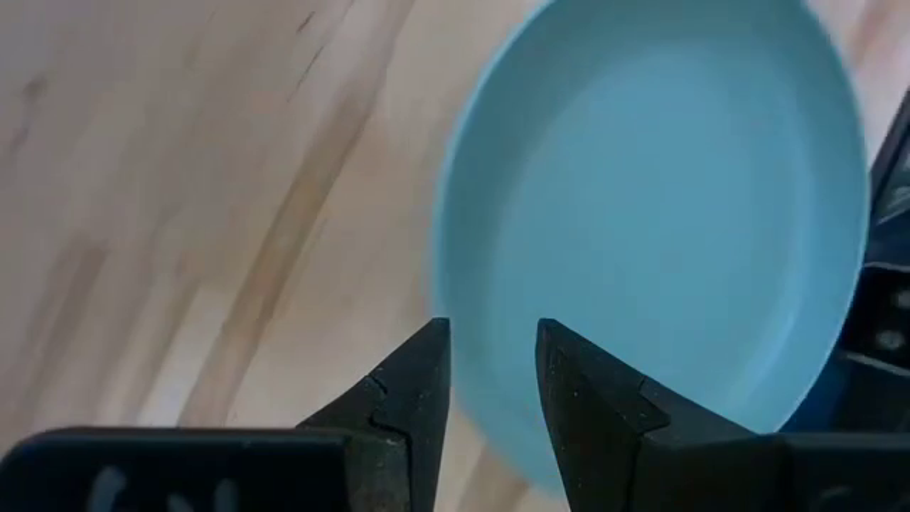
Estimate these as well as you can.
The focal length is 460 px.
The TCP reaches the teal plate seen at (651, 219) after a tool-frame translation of 6.3 centimetres to the right, 1.1 centimetres up and 7.2 centimetres forward.
